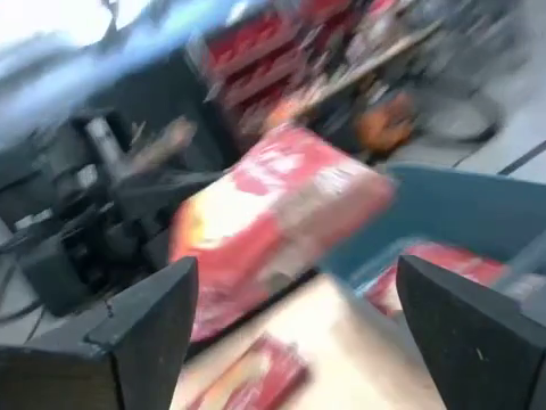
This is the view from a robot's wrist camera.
Is point column 429, row 124 in front of point column 402, row 303, as seen from the camera? Yes or no?
=> no
What is the distance between the camera and point column 201, row 113?
=> 3.53 meters
which is deeper point column 478, row 47 or point column 499, row 165
=> point column 478, row 47
please estimate depth for point column 468, row 259
=> 0.41 meters
